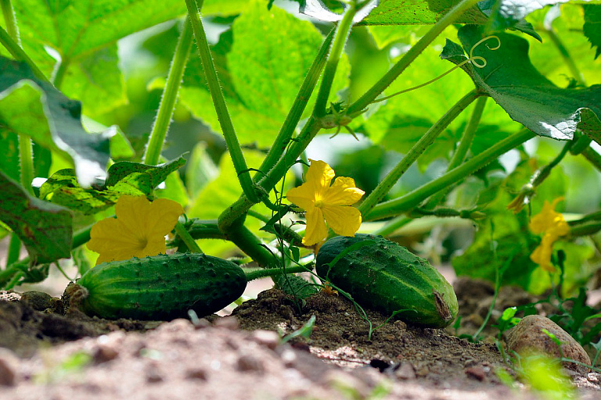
- What's the cucumber at (160, 286)'s width?
- approx. 3.6 cm
- Looking at this picture, how long is the cucumber at (160, 286)?
- approx. 10.3 cm
- Looking at the vine stem at (448, 177), how wide is it?
- approx. 0.8 cm
- Distance between the cucumber at (160, 286) and the large green leaf at (110, 190) please
- approx. 8.6 cm
- Distance from camera: which is greater, the vine stem at (448, 177) or the rock at (545, 343)?
- the vine stem
